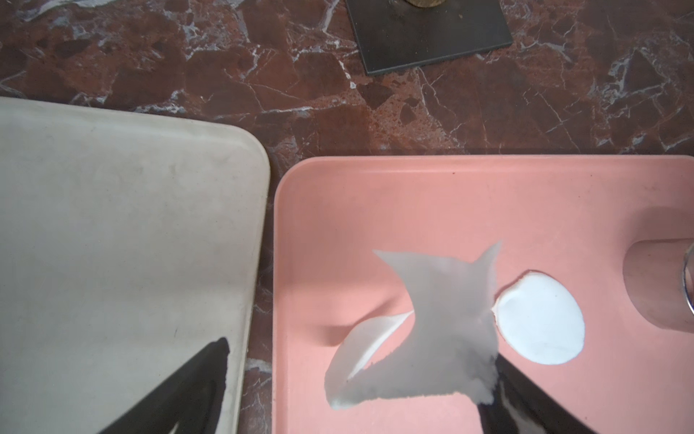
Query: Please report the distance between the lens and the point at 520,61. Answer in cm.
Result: 22.6 centimeters
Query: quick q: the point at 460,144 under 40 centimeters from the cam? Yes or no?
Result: yes
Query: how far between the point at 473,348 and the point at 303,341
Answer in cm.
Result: 13.0 centimeters
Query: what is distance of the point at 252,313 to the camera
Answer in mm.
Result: 177 millimeters
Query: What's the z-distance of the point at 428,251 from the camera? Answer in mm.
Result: 191 millimeters
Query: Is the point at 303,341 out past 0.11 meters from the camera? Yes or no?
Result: yes
